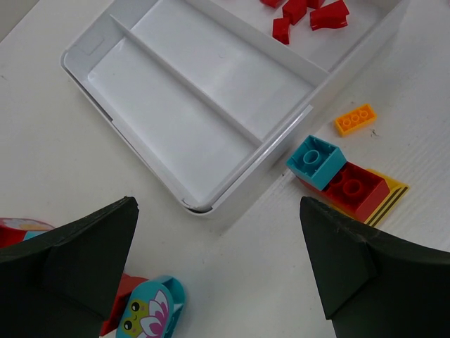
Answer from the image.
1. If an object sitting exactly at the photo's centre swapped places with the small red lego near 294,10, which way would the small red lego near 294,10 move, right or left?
Left
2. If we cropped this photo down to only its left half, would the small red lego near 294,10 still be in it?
No
